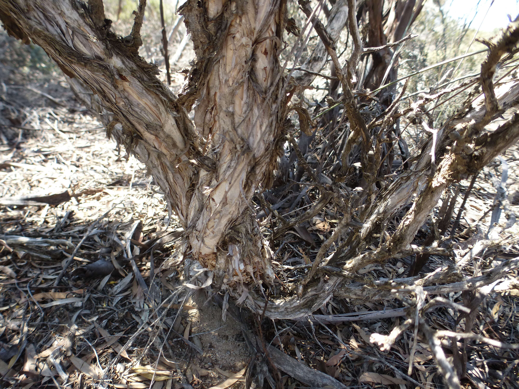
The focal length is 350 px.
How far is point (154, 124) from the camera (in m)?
0.578
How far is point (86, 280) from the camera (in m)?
0.891
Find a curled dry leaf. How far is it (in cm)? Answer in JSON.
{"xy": [152, 373], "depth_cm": 71.1}
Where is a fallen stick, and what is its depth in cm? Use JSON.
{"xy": [355, 316], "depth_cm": 73.4}
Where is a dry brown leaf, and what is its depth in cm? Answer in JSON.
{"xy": [62, 302], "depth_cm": 84.0}
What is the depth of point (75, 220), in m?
1.062
